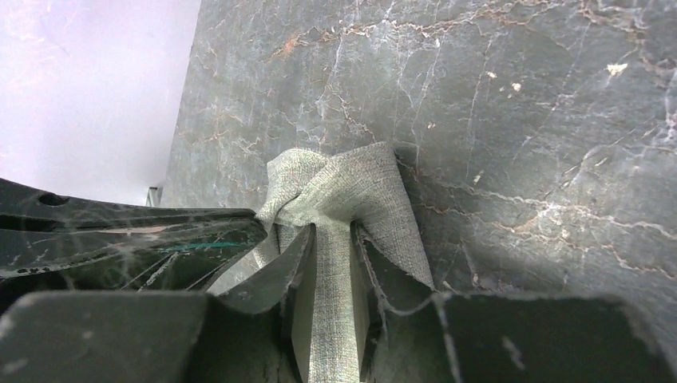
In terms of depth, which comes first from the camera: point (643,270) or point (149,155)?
point (643,270)
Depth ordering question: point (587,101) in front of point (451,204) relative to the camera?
yes
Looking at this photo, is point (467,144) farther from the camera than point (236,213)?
no
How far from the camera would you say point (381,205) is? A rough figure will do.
14 cm
